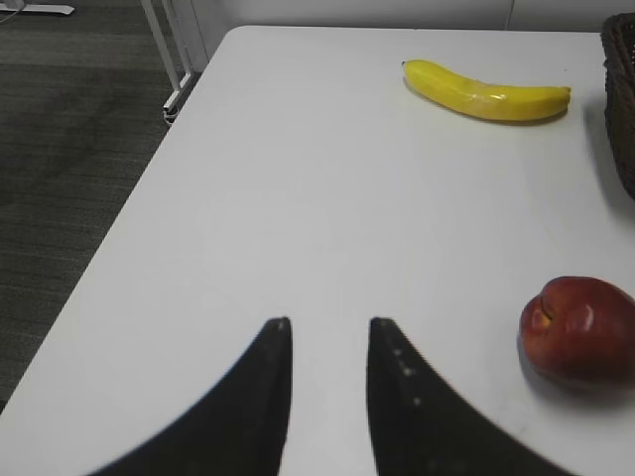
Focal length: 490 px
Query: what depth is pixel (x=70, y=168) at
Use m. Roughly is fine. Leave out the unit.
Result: 1.60
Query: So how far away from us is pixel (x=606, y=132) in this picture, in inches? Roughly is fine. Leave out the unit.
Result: 18
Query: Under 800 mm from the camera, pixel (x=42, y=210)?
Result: no
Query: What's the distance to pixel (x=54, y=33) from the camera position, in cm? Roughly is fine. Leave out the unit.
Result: 216
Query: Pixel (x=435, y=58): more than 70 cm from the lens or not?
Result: no
